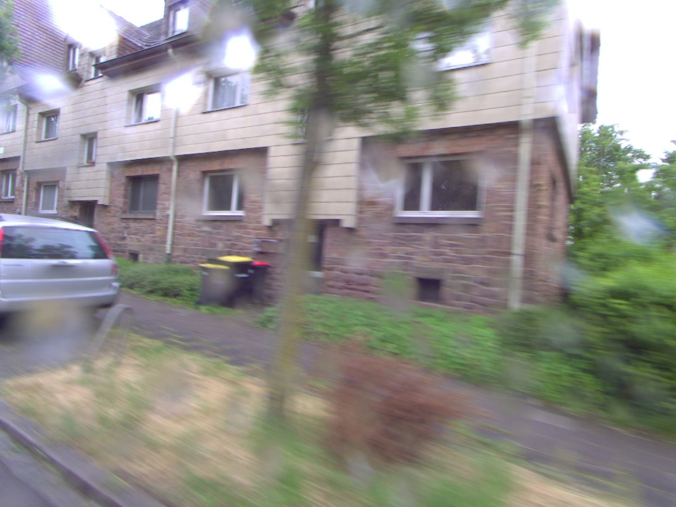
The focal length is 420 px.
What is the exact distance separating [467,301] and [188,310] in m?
5.41

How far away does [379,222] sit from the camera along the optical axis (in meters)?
8.70

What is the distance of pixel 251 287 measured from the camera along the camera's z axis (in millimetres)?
9640

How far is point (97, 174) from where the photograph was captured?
565 inches

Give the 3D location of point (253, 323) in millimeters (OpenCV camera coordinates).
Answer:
(-1526, 1221, 7589)

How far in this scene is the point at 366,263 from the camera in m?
8.76

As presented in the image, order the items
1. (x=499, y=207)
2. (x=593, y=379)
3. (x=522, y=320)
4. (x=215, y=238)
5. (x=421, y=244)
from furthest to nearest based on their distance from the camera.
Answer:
(x=215, y=238) > (x=421, y=244) > (x=499, y=207) > (x=522, y=320) > (x=593, y=379)

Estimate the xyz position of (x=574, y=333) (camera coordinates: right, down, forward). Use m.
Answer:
(3.21, 1.04, 5.52)

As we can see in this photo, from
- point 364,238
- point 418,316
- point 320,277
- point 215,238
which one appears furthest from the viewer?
point 215,238

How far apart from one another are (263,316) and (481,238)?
4.25 meters

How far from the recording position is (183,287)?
9.32m

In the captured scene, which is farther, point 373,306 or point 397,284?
point 397,284

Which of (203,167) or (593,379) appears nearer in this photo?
(593,379)

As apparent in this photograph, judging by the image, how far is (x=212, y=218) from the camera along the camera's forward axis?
11321mm

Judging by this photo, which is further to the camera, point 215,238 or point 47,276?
point 215,238

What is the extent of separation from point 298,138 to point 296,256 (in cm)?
100

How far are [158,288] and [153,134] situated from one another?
546 centimetres

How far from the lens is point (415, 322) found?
6.62m

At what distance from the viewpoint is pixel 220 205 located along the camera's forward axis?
13.5 metres

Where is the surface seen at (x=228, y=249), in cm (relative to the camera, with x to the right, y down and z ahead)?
(-285, -9, 1101)

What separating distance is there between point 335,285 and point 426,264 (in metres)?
2.12

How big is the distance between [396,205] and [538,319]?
3.68 meters

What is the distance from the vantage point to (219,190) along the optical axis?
13382 mm
